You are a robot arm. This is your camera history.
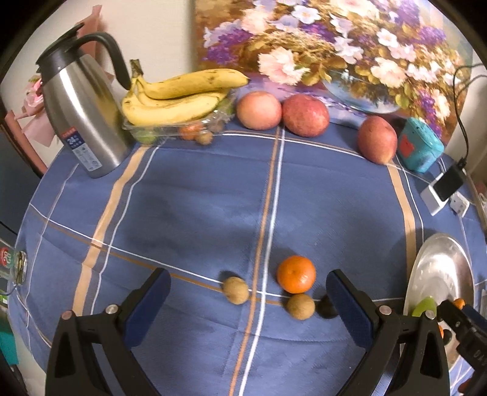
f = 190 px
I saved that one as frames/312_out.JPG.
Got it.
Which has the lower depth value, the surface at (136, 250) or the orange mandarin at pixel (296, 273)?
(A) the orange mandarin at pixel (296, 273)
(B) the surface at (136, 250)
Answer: A
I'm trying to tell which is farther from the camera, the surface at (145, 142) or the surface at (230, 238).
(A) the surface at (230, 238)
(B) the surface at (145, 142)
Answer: B
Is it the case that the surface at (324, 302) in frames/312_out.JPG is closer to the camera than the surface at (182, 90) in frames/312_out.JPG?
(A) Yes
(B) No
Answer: A
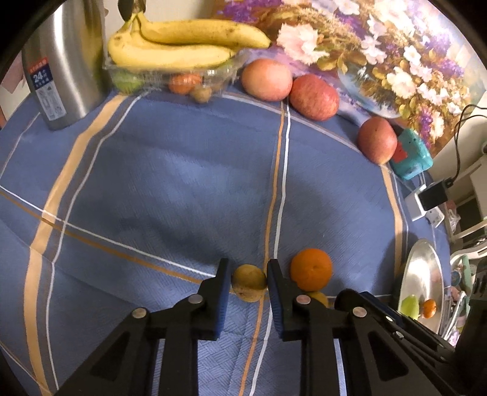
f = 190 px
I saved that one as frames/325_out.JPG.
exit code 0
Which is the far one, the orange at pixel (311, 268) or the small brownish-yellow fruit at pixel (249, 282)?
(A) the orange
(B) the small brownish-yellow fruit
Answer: A
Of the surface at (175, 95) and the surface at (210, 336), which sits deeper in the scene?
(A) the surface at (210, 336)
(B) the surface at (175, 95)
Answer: B
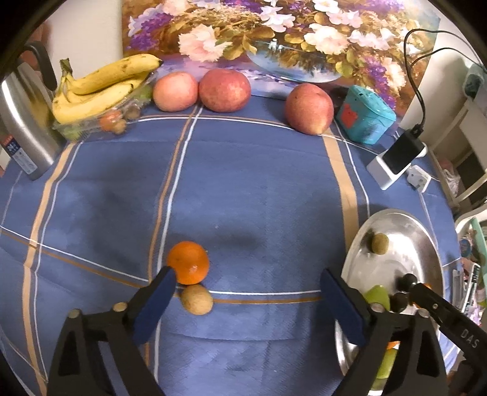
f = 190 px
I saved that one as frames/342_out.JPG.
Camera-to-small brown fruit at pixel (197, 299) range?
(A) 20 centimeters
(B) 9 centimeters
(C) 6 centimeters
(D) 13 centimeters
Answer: D
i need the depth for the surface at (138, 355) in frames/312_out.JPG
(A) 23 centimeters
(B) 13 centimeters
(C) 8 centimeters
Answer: B
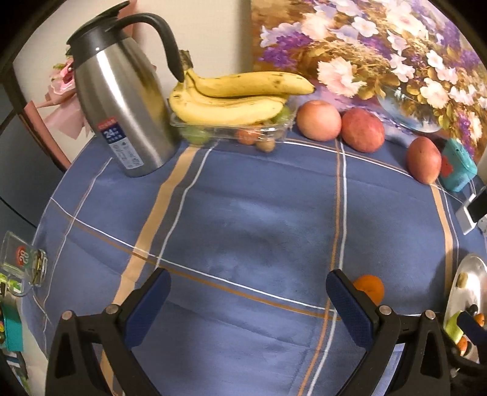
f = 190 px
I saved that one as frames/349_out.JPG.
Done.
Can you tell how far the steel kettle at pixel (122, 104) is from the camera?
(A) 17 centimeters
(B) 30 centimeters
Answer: A
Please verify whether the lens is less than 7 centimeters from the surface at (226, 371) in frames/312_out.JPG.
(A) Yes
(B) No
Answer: B
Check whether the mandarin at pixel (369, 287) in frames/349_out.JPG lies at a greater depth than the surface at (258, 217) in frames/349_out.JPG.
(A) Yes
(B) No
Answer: B
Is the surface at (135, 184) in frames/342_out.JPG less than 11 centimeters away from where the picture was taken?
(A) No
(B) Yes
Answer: A
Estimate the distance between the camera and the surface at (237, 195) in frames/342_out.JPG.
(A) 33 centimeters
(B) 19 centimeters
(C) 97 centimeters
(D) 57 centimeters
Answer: B
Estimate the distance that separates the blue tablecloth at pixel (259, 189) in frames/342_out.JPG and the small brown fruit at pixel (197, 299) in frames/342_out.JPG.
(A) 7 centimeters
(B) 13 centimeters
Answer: B
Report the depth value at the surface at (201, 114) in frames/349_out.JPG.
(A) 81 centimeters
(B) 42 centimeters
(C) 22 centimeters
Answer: C
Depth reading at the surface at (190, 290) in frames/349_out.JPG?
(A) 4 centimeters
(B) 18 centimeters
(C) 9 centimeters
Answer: B
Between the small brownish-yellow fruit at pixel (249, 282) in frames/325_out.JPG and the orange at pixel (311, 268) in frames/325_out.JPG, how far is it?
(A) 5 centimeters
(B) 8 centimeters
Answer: A
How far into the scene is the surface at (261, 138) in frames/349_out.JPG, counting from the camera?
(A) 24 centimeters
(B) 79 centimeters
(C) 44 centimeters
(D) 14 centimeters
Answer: A
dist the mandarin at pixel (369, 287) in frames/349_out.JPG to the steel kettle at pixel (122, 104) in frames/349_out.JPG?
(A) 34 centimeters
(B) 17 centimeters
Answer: A
